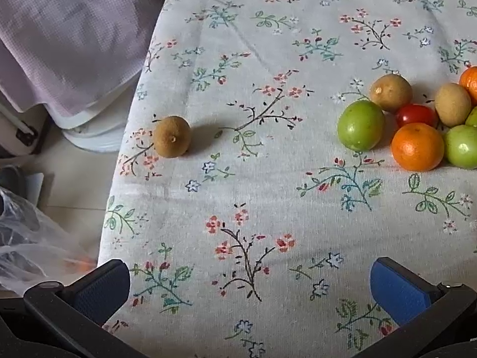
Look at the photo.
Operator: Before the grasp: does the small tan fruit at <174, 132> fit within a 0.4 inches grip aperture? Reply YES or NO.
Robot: NO
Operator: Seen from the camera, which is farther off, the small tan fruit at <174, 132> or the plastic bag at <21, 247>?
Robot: The plastic bag
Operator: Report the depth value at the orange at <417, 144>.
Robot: 0.207 metres
